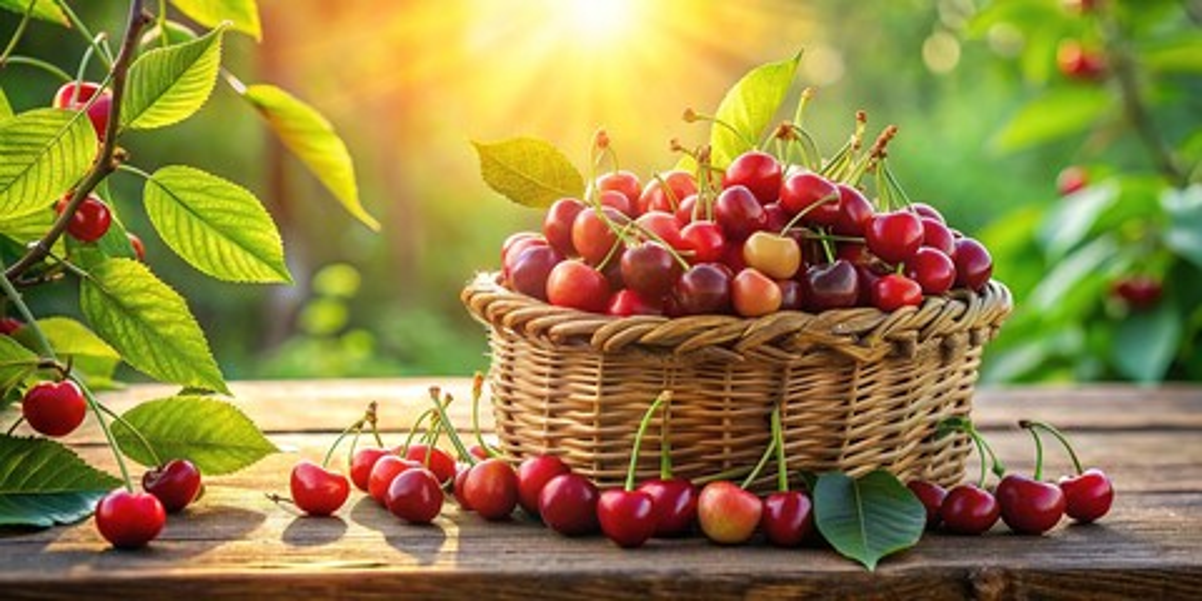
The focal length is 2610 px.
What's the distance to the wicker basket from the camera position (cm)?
~94.5 cm
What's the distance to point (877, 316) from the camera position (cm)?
~94.0 cm
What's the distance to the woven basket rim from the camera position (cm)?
~92.4 cm
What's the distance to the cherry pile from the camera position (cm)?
~95.3 cm
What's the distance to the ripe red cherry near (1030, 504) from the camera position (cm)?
~95.8 cm
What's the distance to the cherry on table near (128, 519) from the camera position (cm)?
~90.7 cm
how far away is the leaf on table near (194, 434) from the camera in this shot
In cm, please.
~99.5 cm
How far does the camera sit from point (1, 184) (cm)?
~95.0 cm
